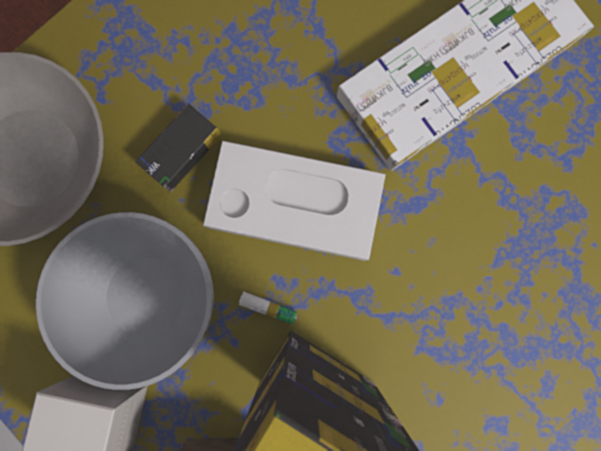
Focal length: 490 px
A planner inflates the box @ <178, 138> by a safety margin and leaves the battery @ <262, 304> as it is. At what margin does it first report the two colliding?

3.9 inches

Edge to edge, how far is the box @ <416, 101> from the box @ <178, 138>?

3.8 inches

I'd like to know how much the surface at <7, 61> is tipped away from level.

62°

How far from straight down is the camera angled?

5°

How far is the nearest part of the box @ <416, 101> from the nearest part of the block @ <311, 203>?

0.4 inches

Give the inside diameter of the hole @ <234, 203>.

0.9 inches

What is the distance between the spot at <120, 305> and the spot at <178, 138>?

5.3 inches

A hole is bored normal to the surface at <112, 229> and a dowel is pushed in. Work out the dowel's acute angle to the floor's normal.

68°

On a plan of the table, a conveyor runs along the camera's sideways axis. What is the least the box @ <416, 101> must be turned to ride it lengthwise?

35°

